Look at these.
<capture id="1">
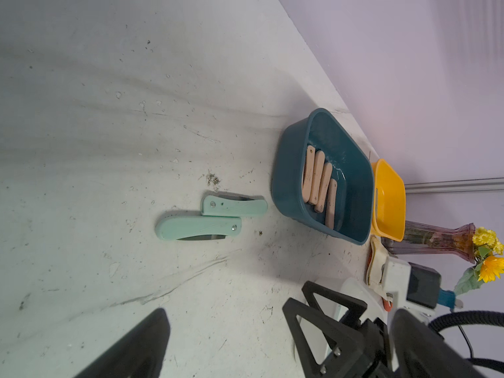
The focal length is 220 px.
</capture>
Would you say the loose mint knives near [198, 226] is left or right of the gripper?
left

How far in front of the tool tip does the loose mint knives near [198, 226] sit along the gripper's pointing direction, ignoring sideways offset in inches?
5.4

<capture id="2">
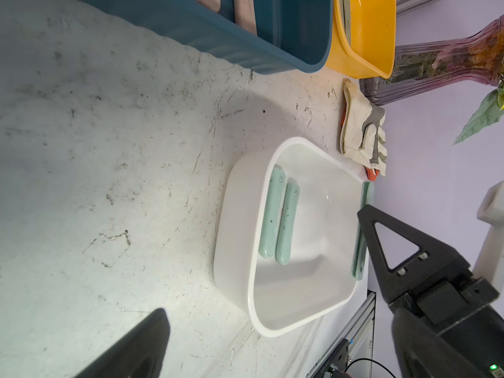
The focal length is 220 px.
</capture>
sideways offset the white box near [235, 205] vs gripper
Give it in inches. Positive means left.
1.6

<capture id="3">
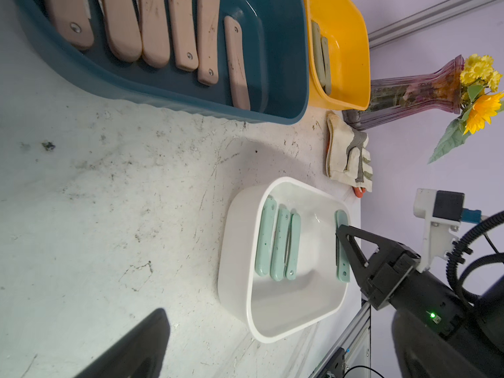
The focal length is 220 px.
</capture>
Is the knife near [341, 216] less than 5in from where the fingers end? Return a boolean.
False

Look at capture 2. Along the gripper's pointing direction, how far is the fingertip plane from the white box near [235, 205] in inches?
4.1

